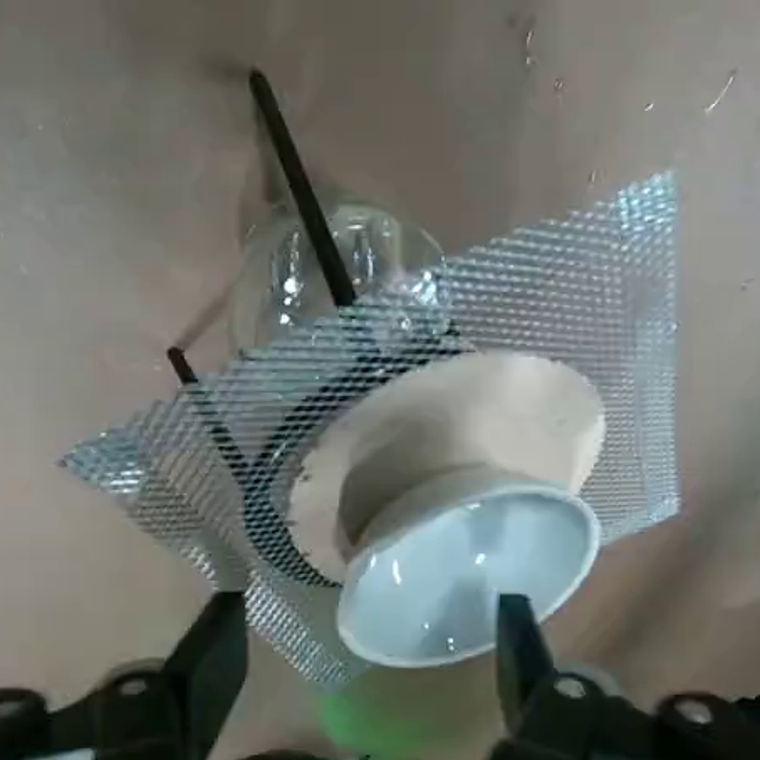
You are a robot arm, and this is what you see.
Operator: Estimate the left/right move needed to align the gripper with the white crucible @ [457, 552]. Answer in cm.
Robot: Right by 2.0cm
